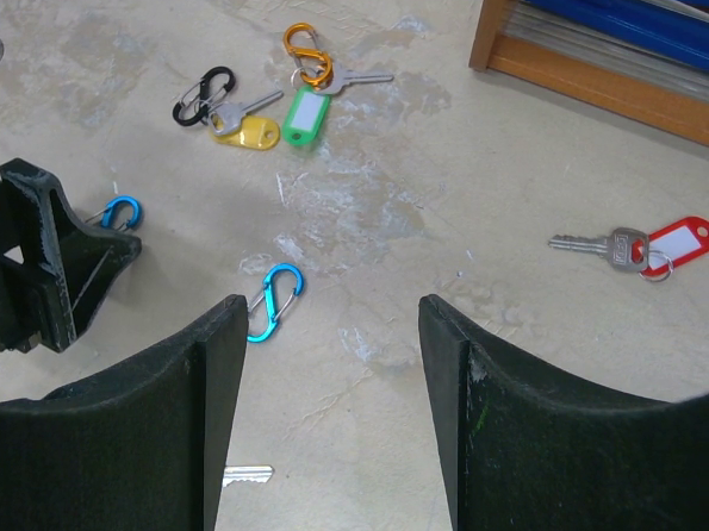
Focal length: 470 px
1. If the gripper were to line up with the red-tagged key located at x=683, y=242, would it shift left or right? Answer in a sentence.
To line up with the red-tagged key located at x=683, y=242, the gripper must shift right.
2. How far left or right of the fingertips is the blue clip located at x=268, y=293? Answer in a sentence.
The TCP must translate sideways to align with the blue clip located at x=268, y=293, by 3.9 centimeters to the left.
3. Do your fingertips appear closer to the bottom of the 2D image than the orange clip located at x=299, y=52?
Yes.
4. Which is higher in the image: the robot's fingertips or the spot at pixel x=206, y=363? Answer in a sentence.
The robot's fingertips are higher in the image.
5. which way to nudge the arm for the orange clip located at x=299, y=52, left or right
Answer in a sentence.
Aligning the TCP with the orange clip located at x=299, y=52 requires a shift to the left.
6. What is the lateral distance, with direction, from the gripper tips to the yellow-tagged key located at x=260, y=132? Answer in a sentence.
To be in line with the yellow-tagged key located at x=260, y=132, the fingertips should slide 4.8 centimeters to the left.
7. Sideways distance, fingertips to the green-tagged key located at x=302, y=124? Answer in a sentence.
The left/right displacement of the green-tagged key located at x=302, y=124 relative to the tool tip is 2.0 centimeters to the left.
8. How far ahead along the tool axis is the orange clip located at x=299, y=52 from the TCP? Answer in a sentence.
To be level with the orange clip located at x=299, y=52, the gripper must still advance 21.8 centimeters.
